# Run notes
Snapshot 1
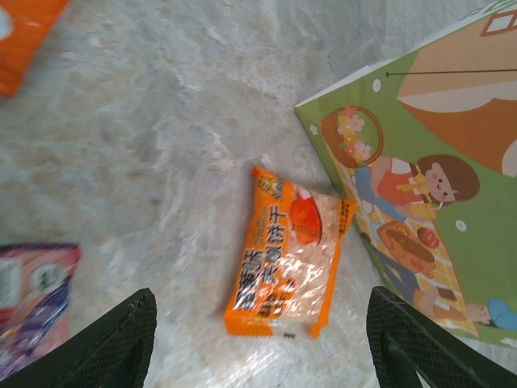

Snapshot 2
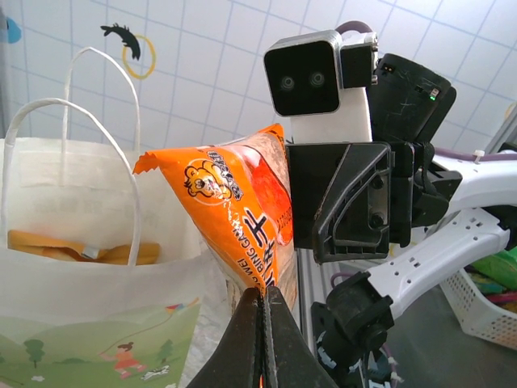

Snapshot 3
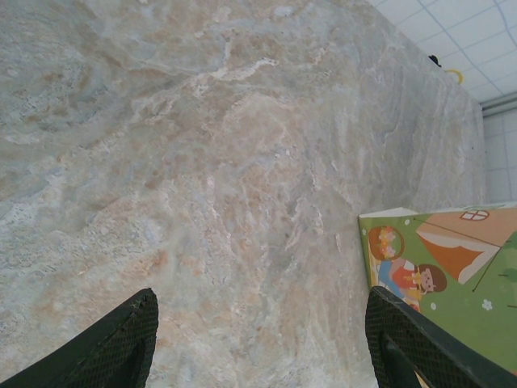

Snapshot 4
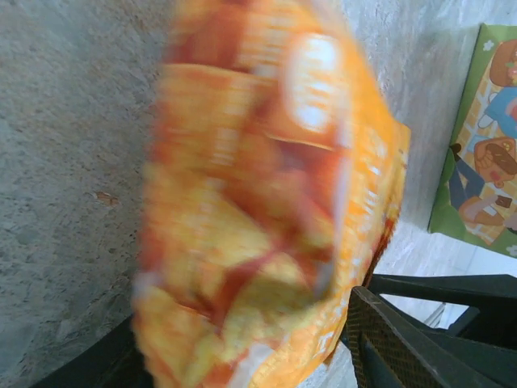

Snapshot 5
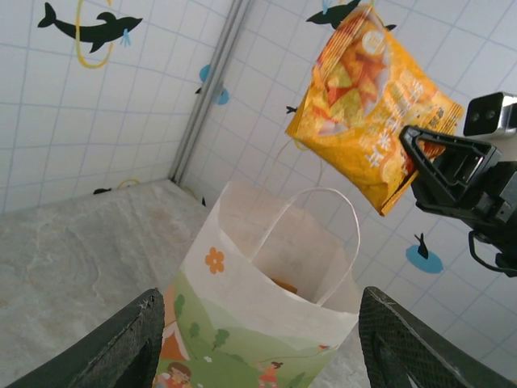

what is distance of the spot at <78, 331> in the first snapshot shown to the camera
Approximately 0.143 metres.

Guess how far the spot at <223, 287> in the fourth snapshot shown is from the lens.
Close to 0.072 metres.

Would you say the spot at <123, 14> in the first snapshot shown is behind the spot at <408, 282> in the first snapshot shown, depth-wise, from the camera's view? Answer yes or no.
No

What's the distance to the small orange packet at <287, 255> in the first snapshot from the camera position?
I'd say 0.189 metres.

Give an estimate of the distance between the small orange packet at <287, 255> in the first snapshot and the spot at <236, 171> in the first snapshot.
Best guess: 0.060 metres.

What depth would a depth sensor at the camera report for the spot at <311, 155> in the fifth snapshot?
Maybe 0.775 metres.

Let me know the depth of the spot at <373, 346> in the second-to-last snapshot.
It's about 0.076 metres away.

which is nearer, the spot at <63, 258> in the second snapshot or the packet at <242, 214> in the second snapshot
The packet at <242, 214> in the second snapshot sits closer.

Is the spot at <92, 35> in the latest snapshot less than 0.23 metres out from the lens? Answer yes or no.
No

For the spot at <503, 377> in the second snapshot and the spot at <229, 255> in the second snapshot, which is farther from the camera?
The spot at <503, 377> in the second snapshot is deeper.

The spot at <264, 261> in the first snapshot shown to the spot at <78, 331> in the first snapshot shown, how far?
About 0.098 metres, straight-line.

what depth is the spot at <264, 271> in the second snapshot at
That's 0.090 metres.

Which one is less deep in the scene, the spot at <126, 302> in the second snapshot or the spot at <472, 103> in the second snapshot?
I'd say the spot at <126, 302> in the second snapshot.

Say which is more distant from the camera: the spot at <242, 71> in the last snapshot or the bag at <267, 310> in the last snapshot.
I think the spot at <242, 71> in the last snapshot.

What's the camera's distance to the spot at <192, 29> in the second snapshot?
Depth: 0.595 metres.

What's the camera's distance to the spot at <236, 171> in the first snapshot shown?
0.199 metres or so.

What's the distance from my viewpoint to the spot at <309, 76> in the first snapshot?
Roughly 0.245 metres.

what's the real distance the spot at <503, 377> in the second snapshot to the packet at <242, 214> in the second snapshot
My estimate is 0.751 metres.

